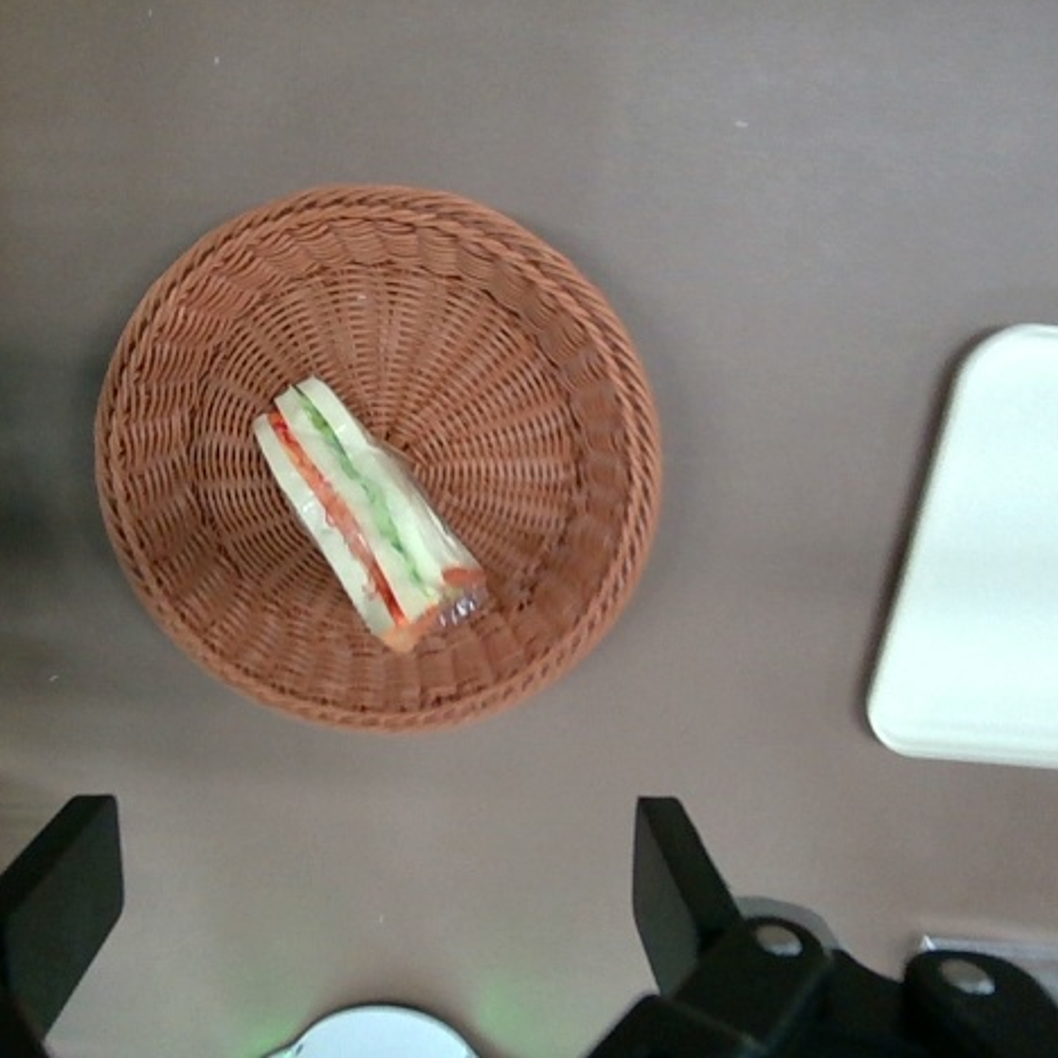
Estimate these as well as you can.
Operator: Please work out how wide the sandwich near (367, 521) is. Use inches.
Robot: about 2.1 in
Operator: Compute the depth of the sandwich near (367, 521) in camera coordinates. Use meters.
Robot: about 0.419 m
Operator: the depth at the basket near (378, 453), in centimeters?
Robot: about 44.3 cm
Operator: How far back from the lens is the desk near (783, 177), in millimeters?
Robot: about 450 mm
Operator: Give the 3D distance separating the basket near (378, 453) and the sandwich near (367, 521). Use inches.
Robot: about 1.6 in
